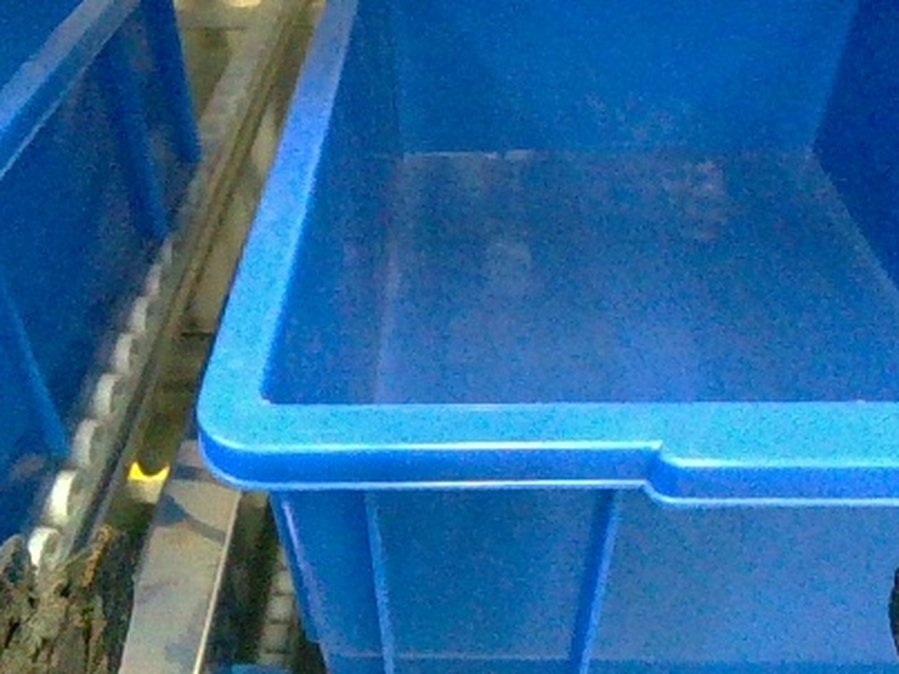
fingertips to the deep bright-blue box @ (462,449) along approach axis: 11 cm
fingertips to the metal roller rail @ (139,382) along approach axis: 35 cm
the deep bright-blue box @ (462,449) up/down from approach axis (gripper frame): down 6 cm
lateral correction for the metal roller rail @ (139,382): left
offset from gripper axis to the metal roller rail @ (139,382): left 18 cm, then down 18 cm
